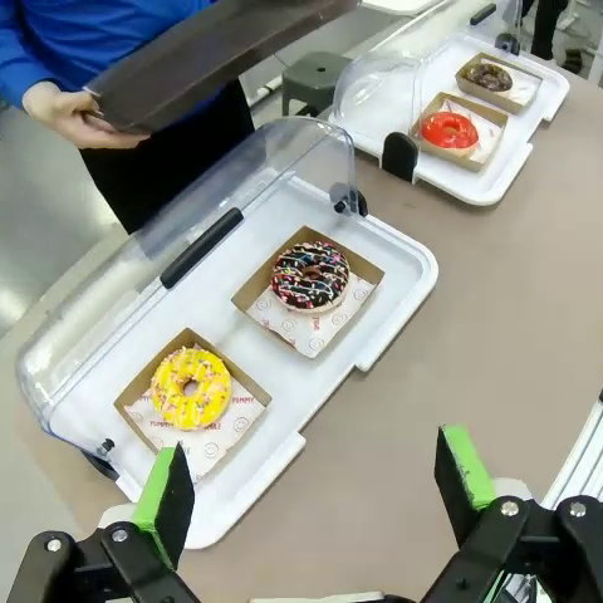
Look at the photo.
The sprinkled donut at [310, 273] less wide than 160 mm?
Yes
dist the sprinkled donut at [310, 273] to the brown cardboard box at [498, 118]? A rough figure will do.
438 mm
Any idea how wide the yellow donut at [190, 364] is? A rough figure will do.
91 mm
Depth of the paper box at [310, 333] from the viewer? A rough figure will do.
541 mm
